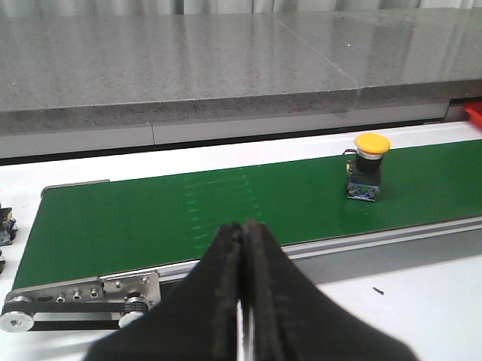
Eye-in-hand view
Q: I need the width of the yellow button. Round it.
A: 0.04 m
